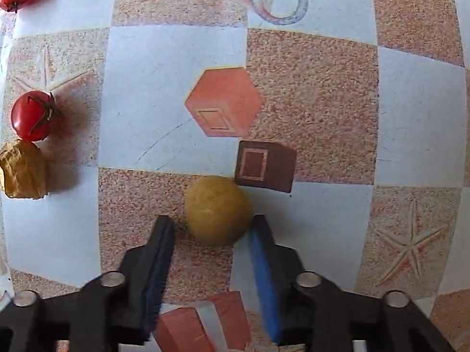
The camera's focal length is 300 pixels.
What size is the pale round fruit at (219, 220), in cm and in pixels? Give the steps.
Physical size ≈ 3.0 cm
Opposite edges: (219, 176), (219, 245)
Apparent size = 245 - 176 = 69 px
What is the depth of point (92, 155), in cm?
14.9
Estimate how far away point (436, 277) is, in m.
0.139
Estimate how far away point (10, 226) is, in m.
0.154
